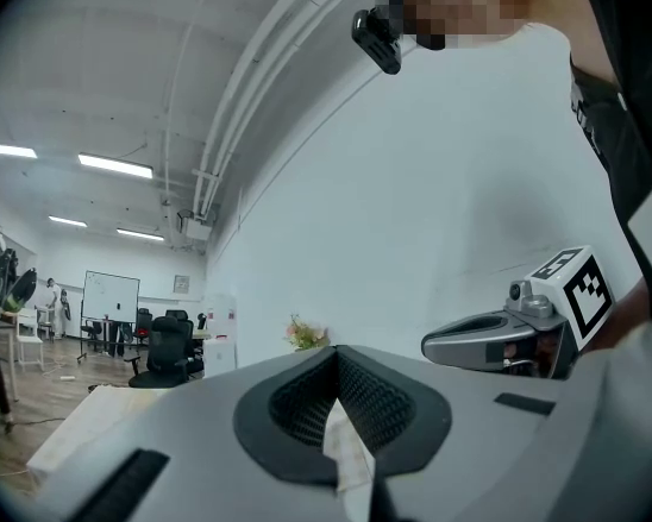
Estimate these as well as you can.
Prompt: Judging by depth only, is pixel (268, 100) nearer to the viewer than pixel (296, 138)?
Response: no

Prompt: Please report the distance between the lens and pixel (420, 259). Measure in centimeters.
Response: From where the picture was taken, pixel (420, 259) is about 43.6cm away.

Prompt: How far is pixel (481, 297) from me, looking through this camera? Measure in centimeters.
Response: The range from the camera to pixel (481, 297) is 31.2cm.

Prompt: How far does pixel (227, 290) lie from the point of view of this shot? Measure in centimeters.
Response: Relative to the camera, pixel (227, 290) sits at a depth of 218.2cm.

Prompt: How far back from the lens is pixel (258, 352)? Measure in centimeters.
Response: Pixel (258, 352) has a depth from the camera of 114.5cm.

